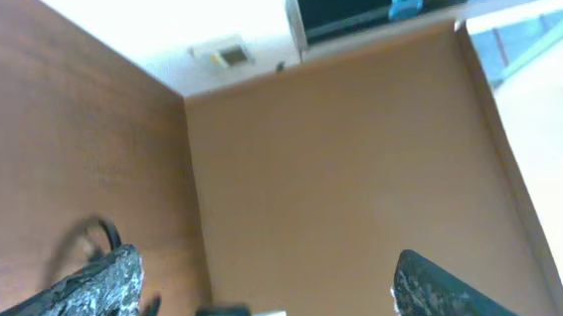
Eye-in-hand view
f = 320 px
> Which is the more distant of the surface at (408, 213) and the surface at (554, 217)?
The surface at (554, 217) is further.
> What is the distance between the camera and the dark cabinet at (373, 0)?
Somewhere near 0.767 m.
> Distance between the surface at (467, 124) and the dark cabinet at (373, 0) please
It's about 0.381 m.
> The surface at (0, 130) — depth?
The surface at (0, 130) sits about 0.393 m away.
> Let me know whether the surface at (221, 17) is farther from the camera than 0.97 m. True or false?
false
